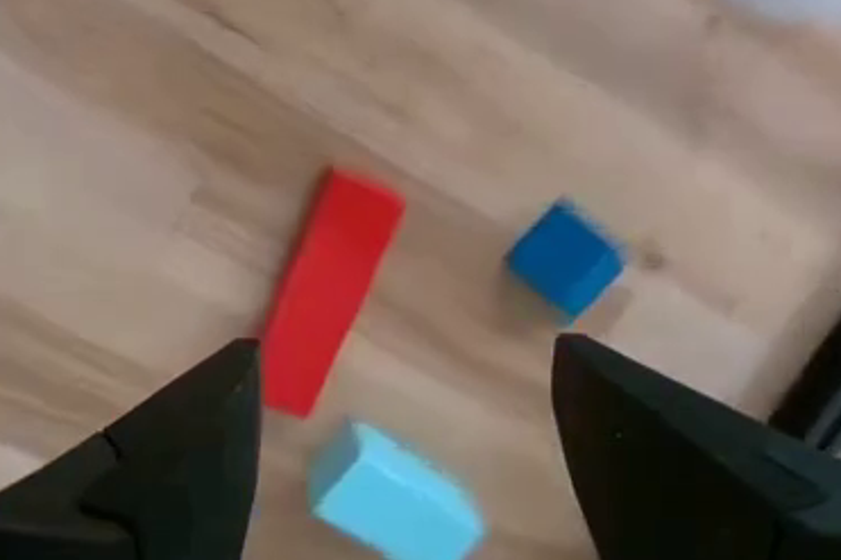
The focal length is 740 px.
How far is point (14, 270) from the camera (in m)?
0.261
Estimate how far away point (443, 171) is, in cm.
27.5
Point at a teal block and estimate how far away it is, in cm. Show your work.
Pixel: (393, 497)
Endpoints: (318, 455), (474, 549)
Span in pixels = sqrt((474 - 318)^2 + (549 - 455)^2) = 182 px
True span ≈ 6.8 cm
Depth = focal length * true span / span in pixels = 740 * 6.8 / 182 = 27.6 cm
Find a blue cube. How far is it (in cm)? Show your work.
Pixel: (563, 257)
Endpoints: (529, 227), (601, 295)
Span in pixels = sqrt((601 - 529)^2 + (295 - 227)^2) = 99 px
True span ≈ 3.8 cm
Depth = focal length * true span / span in pixels = 740 * 3.8 / 99 = 28.4 cm
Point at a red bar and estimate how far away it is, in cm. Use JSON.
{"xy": [334, 284], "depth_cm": 26.2}
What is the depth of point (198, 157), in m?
0.261
